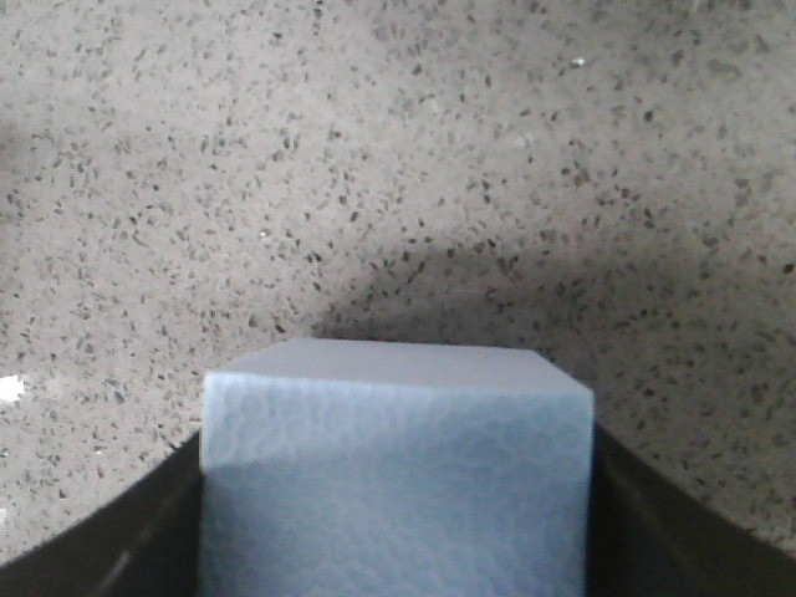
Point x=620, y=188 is 0.0 in above the counter.
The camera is 6.0 in above the counter.
